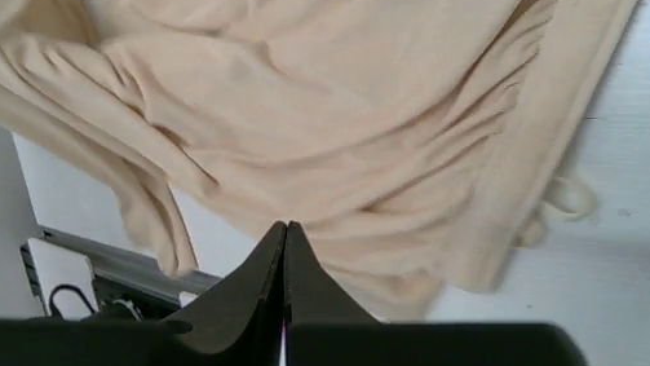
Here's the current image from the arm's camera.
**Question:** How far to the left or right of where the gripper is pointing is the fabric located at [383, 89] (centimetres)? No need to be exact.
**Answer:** right 5 cm

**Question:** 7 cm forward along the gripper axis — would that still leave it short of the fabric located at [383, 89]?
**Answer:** yes

